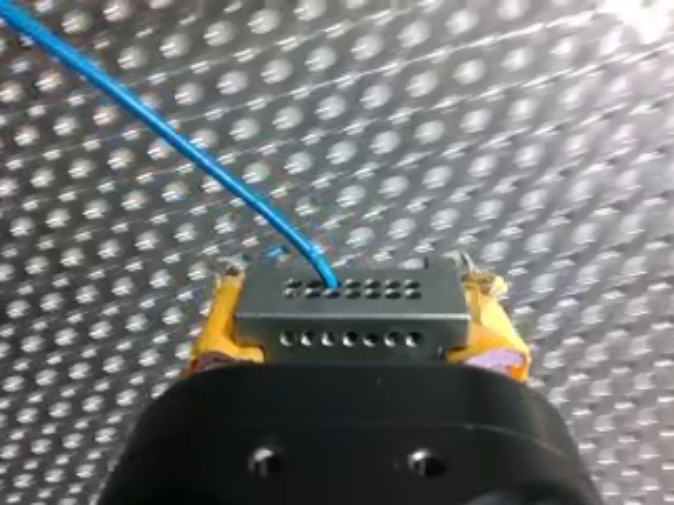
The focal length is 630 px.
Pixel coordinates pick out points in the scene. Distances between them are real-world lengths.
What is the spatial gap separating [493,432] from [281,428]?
0.085 feet

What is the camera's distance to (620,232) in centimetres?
28.0

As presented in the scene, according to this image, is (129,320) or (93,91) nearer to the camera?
(93,91)

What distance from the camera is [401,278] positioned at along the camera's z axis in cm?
12.6

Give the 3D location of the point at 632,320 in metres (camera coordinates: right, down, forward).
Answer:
(0.138, 0.032, 0.293)

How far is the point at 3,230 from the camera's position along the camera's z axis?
12.35 inches

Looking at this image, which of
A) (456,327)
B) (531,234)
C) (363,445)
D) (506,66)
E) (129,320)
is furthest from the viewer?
(129,320)

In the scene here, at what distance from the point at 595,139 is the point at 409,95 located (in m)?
0.081

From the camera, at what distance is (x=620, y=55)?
0.256 meters

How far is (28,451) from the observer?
358 millimetres

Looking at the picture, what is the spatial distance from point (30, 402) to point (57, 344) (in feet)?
0.141

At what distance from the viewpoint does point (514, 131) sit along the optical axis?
10.65 inches

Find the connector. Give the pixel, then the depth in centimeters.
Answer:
[352, 314], 11.6 centimeters

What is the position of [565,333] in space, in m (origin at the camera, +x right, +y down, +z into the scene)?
(0.109, 0.039, 0.299)

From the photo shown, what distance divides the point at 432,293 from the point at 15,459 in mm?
331

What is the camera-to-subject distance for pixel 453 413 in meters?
0.079

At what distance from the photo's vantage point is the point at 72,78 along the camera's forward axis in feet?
0.935

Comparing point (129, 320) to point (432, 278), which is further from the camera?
point (129, 320)
